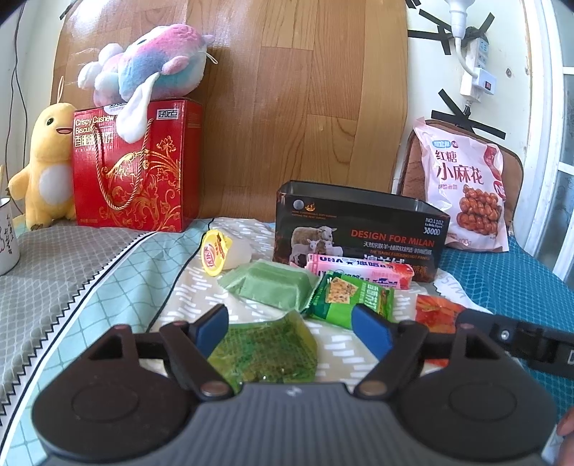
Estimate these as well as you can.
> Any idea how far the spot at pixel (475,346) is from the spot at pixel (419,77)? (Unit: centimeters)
roughly 51.8cm
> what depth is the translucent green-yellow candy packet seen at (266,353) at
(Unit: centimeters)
Approximately 16.6cm.
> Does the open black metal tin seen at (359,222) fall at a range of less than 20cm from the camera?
No
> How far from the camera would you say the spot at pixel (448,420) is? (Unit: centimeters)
Its depth is about 4.1cm.
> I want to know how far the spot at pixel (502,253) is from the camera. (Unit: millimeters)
Around 400mm.
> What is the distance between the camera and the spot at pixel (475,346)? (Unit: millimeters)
Approximately 72mm.
